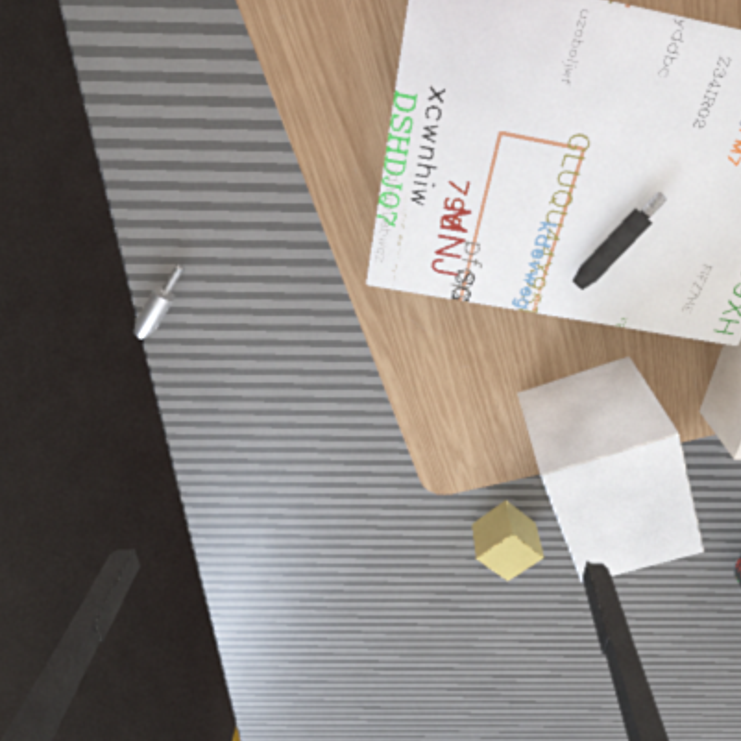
The Euclidean distance from the gripper fingertips to the book is 8.0 inches.
In this image, the plug at (618, 242) sits on the gripper's right.
In this image, the box at (612, 468) sits on the gripper's right.
